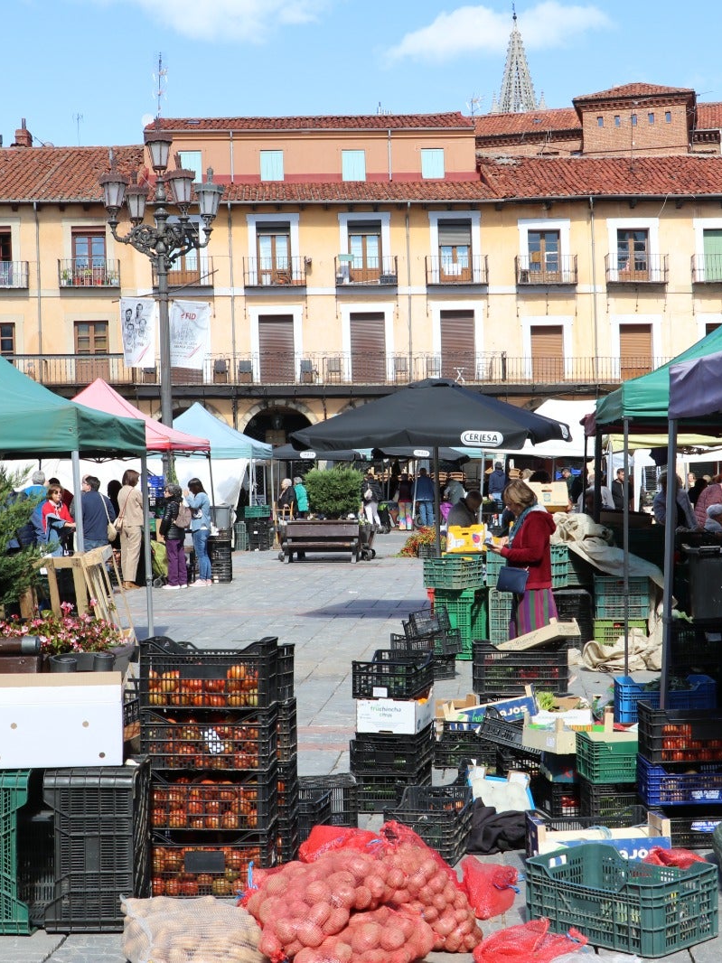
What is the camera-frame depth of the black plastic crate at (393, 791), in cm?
629.7
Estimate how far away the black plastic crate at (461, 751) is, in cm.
694.5
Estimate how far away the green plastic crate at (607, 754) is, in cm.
596.1
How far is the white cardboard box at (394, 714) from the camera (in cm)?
629.7
